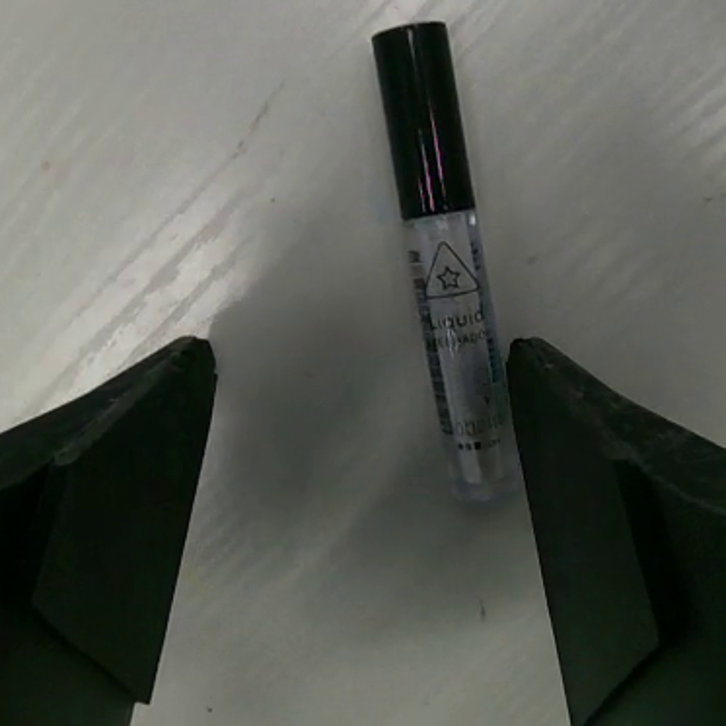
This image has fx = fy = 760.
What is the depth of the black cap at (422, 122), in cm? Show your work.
Actual size ~ 3.3 cm
Endpoints: (408, 26), (437, 213)
Size in pixels = sqrt((437 - 408)**2 + (213 - 26)**2) = 189 px
Depth = focal length * actual size / size in pixels = 760 * 3.3 / 189 = 13.3 cm
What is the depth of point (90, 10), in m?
0.144
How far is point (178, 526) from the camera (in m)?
0.129
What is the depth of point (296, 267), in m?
0.149
